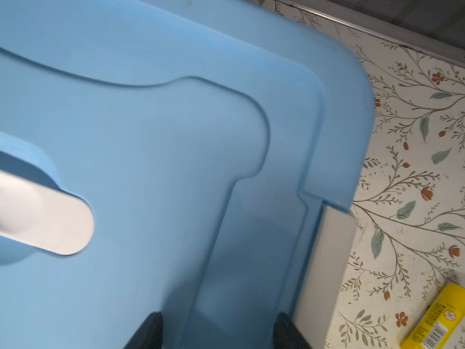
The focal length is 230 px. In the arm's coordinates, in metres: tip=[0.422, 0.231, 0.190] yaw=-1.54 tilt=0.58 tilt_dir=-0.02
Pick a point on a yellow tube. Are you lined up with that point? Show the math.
Yellow tube: at (438, 324)
Going straight down, the gripper lands at: (216, 325)
Offset right in the image ≈ 0.255 m
Offset up in the image ≈ -0.066 m
Image right, in the arm's axes = (cos(yaw), sin(yaw)) = (cos(-1.54), sin(-1.54)) = (0.031, -1.000)
Image up, in the arm's axes = (-sin(yaw), cos(yaw)) = (1.000, 0.031)
Move = offset right × image right + offset up × image up = 0.255 × (0.031, -1.000) + (-0.066) × (1.000, 0.031) = (-0.058, -0.257) m
Goal = tip + move = (0.422, 0.231) + (-0.058, -0.257) = (0.364, -0.026) m
Length of the move = √((-0.058)² + (-0.257)²) = 0.263 m
Lined up (within 0.02 m)? 0.263 ≥ 0.02, so no
